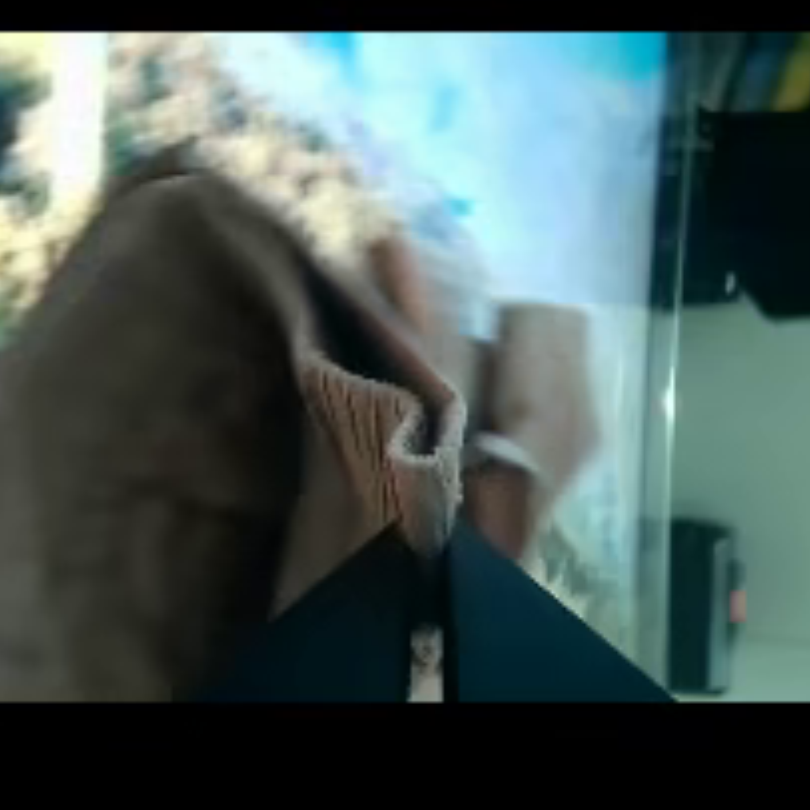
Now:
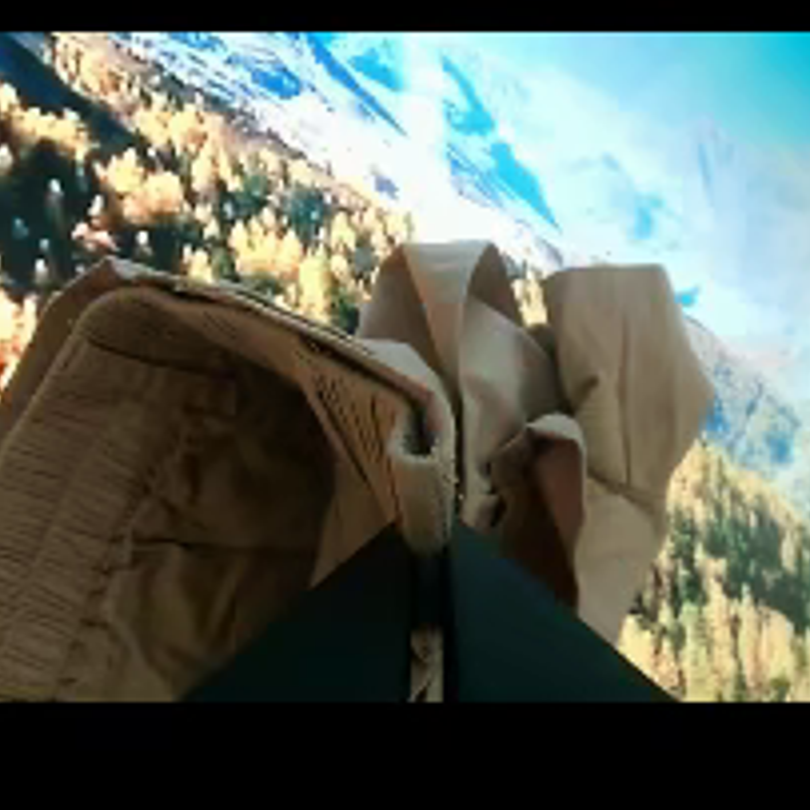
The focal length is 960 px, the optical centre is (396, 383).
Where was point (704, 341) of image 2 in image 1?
[468, 259]
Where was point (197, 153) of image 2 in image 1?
out of view
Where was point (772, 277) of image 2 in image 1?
[527, 202]
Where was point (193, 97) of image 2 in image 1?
out of view
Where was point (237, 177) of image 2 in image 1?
out of view
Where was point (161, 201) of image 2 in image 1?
out of view
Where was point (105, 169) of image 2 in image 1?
out of view
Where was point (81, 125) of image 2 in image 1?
out of view
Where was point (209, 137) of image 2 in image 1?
out of view
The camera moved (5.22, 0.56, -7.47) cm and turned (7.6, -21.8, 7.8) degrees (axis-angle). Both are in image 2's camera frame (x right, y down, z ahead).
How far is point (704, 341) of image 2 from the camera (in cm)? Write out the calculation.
In image 1: (468, 259)
Lens distortion: small
With the camera's turn undone = (468, 259) rotated by (-7.6, 21.8, -7.8) degrees = (851, 346)
Parallax in x = 851 - 704 = 147 px
Pixels from centre = 851 - 396 = 455 px
Depth = (focal length * move right - pixels from centre * move ahead) / parallax = (960 * 5.22 - 455 * (-7.47)) / 147 = (5011.2 - (-3398.85)) / 147 = 8410.05 / 147 = 57.2 cm
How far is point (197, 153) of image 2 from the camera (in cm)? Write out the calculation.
In image 1: out of view, so can't triangulate
Depth: about 35.4 cm
